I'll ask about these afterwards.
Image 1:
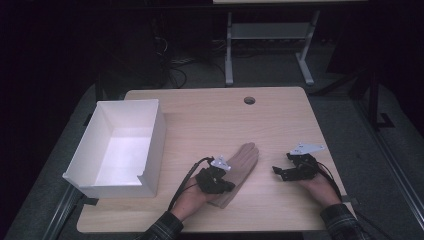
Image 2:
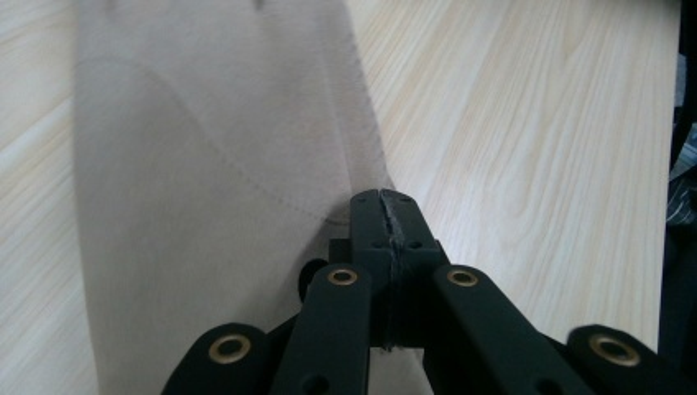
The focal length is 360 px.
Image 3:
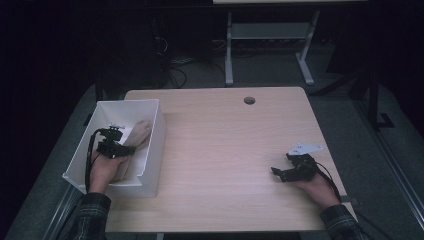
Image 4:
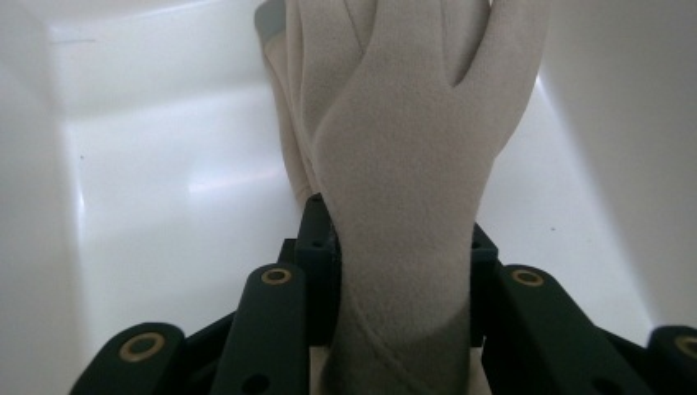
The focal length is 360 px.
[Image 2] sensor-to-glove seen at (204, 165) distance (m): 0.10
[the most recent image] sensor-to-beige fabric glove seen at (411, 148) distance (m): 0.08
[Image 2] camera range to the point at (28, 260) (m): 0.10
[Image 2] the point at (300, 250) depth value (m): 0.10
